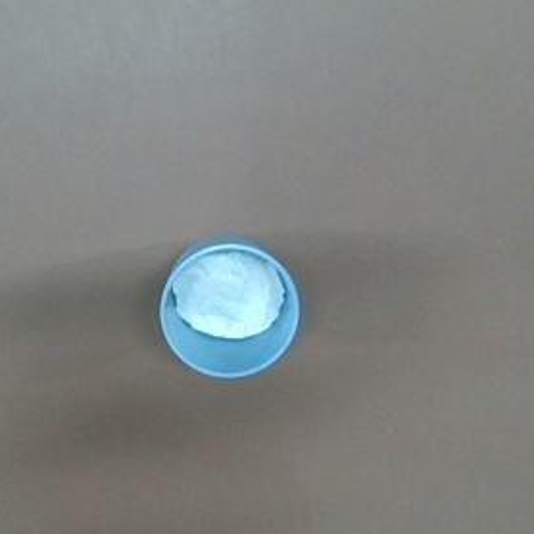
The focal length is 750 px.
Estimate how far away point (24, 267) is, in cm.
52.0
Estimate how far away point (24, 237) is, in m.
0.51
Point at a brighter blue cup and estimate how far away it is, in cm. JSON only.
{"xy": [221, 358], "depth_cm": 48.5}
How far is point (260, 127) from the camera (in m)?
0.50
